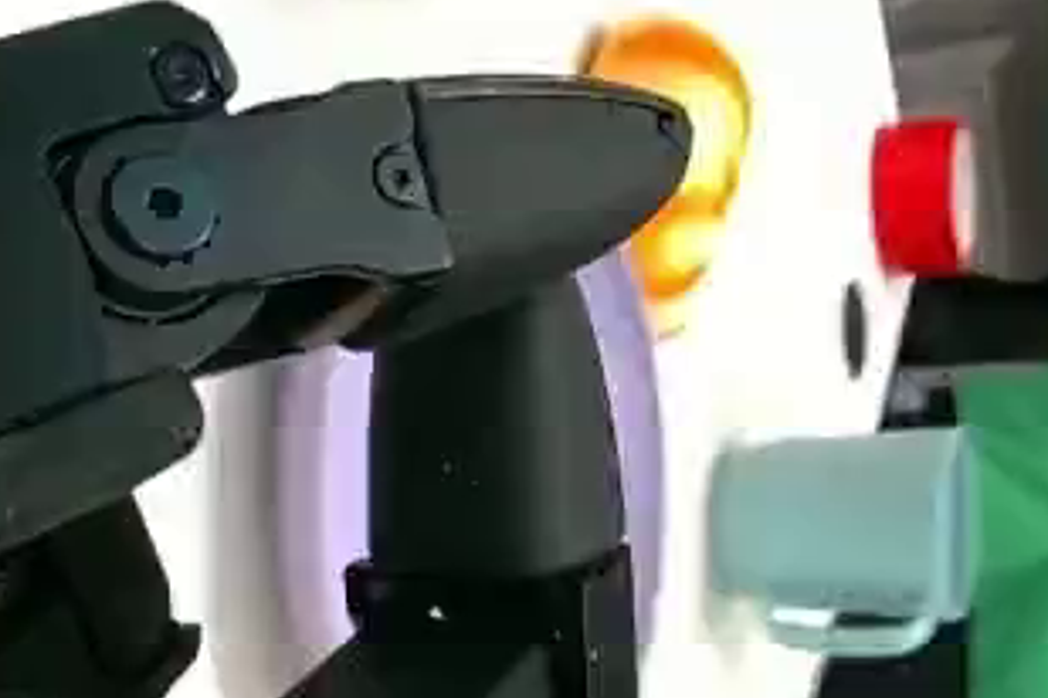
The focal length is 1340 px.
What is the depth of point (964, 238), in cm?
81.0
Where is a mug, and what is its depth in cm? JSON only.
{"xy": [849, 537], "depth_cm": 52.4}
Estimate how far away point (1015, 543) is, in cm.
108.5
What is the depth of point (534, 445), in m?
0.112
